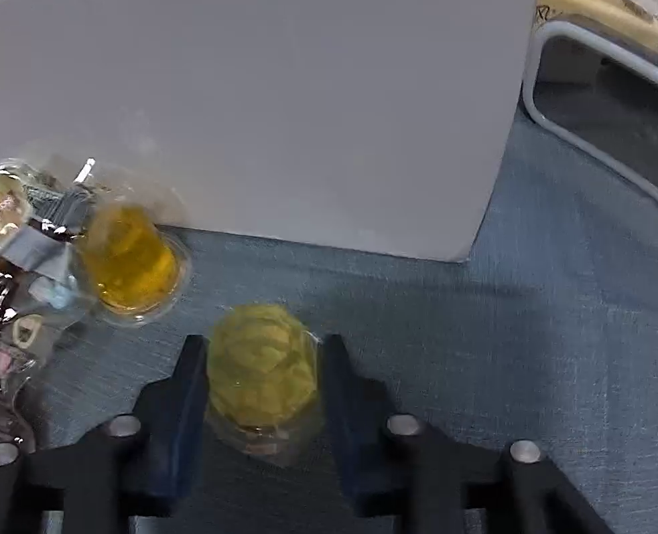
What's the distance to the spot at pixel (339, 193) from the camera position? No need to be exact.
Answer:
0.14 m
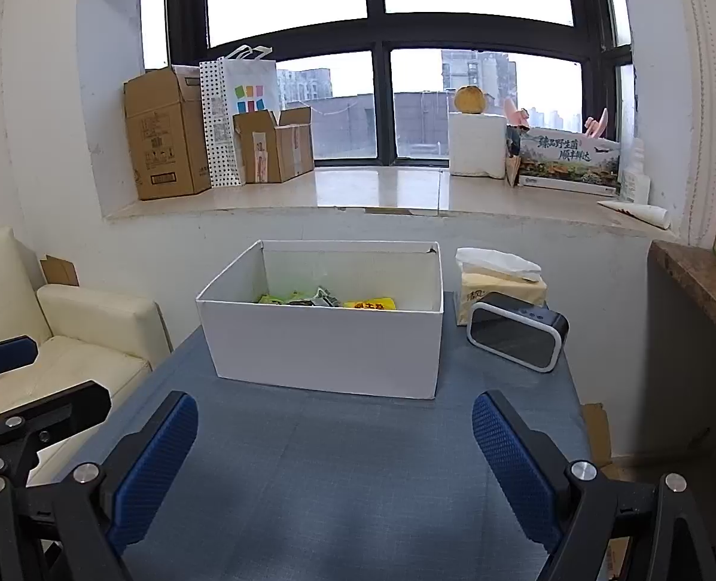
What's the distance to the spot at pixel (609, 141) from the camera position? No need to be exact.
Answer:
0.75 m
